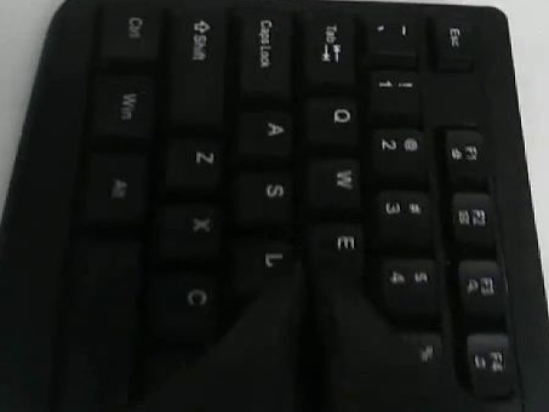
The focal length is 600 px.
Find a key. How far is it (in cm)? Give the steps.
Pixel: (198, 68)
Endpoints: (171, 69), (223, 70)
Size in pixels = sqrt((223 - 171)^2 + (70 - 69)^2) = 52 px
Real size: about 1.4 cm
Depth = focal length * real size / size in pixels = 600 * 1.4 / 52 = 16.2 cm
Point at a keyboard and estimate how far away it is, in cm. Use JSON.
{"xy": [217, 142], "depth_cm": 16.2}
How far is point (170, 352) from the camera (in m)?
0.144
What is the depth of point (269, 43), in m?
0.173
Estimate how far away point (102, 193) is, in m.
0.154
